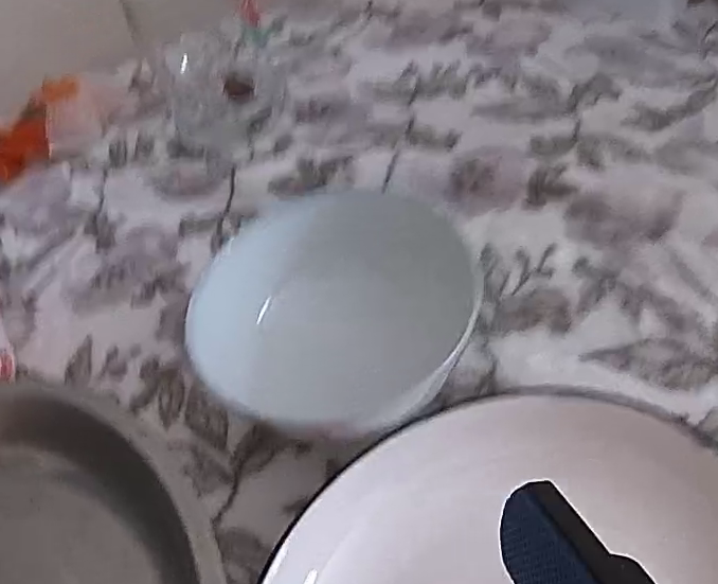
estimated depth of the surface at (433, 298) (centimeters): 26
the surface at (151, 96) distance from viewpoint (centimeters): 50
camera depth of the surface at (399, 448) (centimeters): 23
